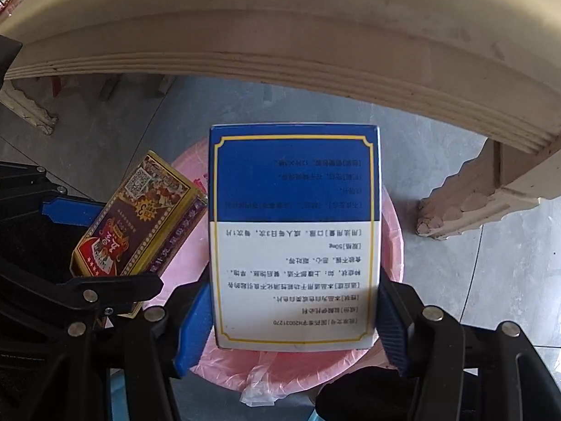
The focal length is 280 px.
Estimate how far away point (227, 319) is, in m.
0.09
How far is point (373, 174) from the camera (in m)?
0.09
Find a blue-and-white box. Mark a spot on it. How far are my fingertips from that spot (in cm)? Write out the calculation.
Where the fingertips would meet: pixel (295, 266), depth ~ 12.9 cm
Blue-and-white box: pixel (295, 192), depth ~ 9.4 cm
Ahead = object depth - fingertip depth = 9.4 - 12.9 = -3.5 cm
Right of the fingertips ~ 0.0 cm
Down from the fingertips ~ -3.5 cm
Total distance = sqrt(ahead**2 + right**2 + down**2) = sqrt((-3.5)**2 + 0.0**2 + (-3.5)**2) = 4.9 cm
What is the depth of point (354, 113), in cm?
58.0
